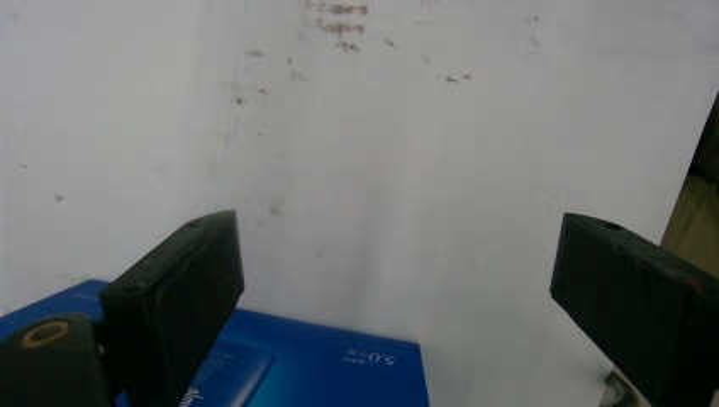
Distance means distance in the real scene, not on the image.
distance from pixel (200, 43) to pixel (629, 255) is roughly 25.3cm
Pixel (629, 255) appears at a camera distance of 6.9cm.
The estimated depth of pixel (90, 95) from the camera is 24.5cm.
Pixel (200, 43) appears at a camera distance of 23.6cm.
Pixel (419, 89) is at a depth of 23.3cm.
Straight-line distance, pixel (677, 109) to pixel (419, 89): 16.1cm.
